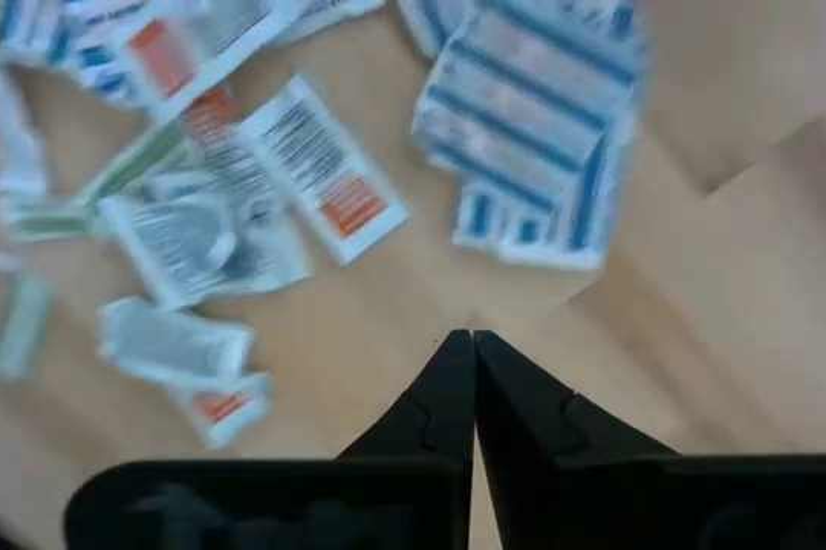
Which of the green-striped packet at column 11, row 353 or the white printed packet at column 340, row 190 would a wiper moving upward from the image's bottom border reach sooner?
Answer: the green-striped packet
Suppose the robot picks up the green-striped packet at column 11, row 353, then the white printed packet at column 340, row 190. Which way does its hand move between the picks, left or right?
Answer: right
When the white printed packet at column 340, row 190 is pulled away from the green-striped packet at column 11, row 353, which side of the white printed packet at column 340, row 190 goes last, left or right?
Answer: left
